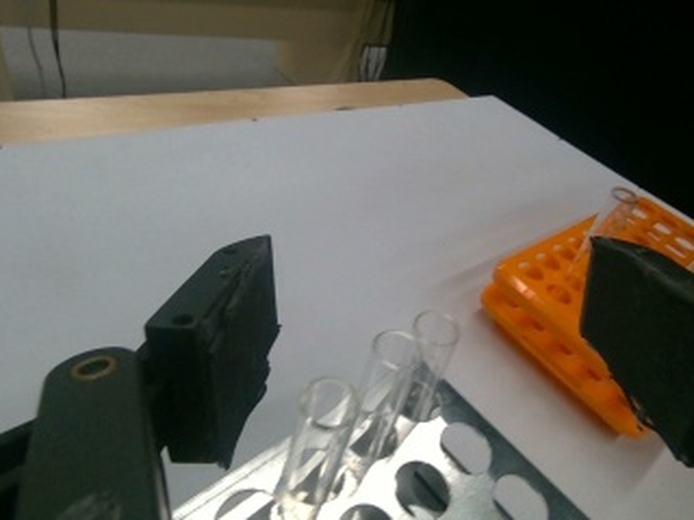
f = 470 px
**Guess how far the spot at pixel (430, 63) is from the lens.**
Approximately 58 inches

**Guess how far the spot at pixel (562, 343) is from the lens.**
Approximately 10 inches

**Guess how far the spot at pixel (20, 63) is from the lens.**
Approximately 54 inches

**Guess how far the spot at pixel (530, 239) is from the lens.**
Approximately 16 inches

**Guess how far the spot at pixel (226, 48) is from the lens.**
Approximately 91 inches

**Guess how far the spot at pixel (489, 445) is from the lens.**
Approximately 6 inches

